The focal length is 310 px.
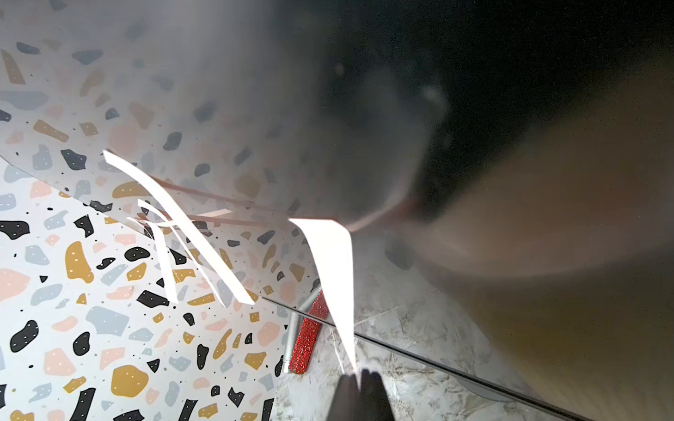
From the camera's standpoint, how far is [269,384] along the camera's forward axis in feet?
2.672

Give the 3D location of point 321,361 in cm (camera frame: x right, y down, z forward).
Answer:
(-3.0, 30.2, 66.9)

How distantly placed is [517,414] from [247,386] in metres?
0.632

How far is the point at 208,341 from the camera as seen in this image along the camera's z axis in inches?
29.37

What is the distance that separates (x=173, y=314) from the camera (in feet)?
2.345

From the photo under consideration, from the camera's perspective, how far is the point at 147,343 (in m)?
0.681

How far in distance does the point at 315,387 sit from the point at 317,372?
28 mm

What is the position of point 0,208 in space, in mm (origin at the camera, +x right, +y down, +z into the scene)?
(-582, -4, 588)

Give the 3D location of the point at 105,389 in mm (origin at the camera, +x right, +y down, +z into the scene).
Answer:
(-443, 322, 634)

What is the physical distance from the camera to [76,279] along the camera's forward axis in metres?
0.633

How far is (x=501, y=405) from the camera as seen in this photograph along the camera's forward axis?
0.380 metres

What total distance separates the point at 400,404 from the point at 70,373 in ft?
1.978

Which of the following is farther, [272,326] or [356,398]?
[272,326]

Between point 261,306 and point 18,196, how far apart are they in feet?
1.666

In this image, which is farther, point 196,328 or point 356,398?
point 196,328

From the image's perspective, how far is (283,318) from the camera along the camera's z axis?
33.88 inches

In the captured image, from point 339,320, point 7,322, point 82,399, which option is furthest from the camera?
point 82,399

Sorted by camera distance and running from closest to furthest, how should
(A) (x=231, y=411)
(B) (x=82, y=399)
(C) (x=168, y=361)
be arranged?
(B) (x=82, y=399) < (C) (x=168, y=361) < (A) (x=231, y=411)

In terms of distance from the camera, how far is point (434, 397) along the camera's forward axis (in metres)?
0.454

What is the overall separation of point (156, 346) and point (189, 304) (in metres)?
0.097

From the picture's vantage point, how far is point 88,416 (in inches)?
24.22

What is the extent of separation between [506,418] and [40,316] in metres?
0.778

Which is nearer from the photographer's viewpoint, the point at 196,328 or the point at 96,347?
the point at 96,347
